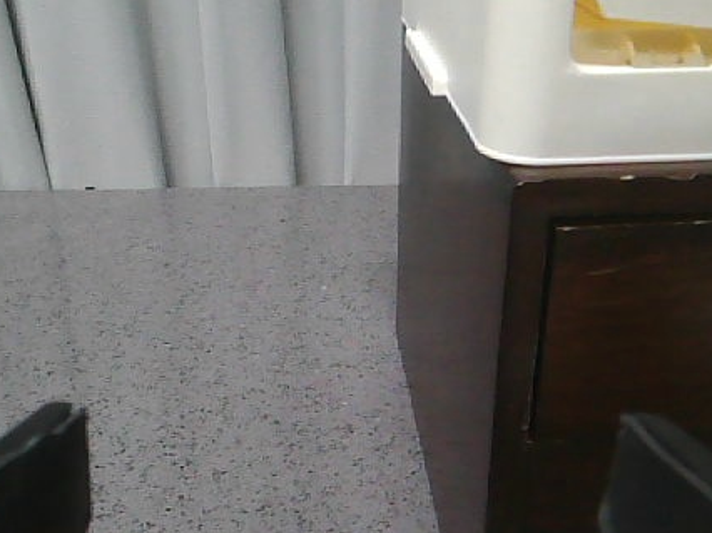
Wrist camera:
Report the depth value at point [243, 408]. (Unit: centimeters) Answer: I'd estimate 48.8 cm.
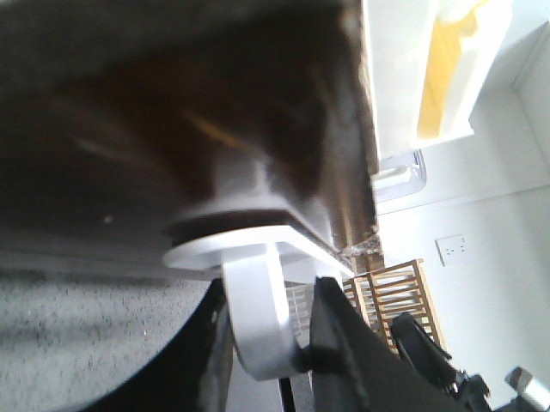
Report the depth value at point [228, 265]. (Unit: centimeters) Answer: I'd estimate 9.7 cm.
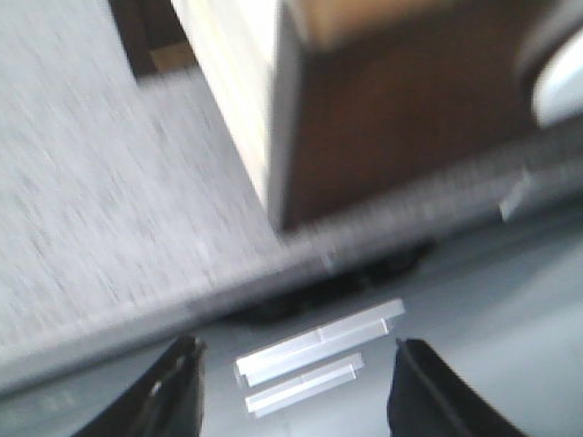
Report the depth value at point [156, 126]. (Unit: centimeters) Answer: I'd estimate 29.6 cm.
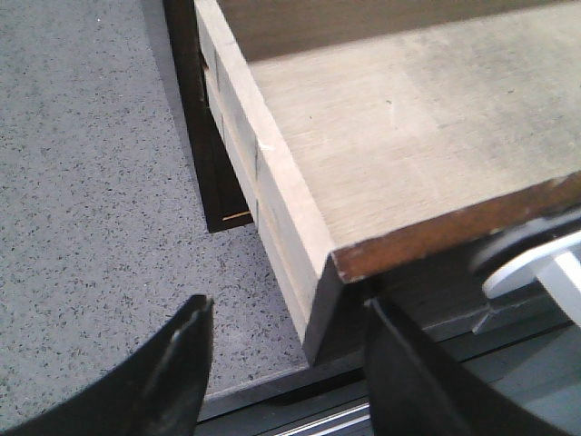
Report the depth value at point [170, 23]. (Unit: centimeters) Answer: I'd estimate 20.3 cm.
